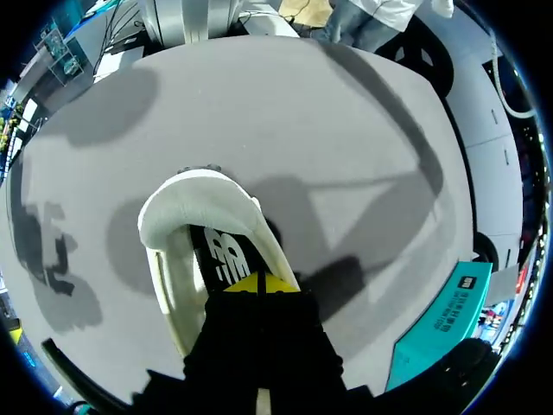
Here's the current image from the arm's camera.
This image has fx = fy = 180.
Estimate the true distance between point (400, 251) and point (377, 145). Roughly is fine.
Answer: 17 centimetres
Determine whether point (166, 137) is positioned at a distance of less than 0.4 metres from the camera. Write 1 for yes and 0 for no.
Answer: 1
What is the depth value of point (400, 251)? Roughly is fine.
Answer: 23 centimetres
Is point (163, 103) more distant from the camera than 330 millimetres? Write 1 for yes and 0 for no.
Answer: 0
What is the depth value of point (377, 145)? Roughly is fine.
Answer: 23 centimetres
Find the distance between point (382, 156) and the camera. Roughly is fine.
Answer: 23 centimetres
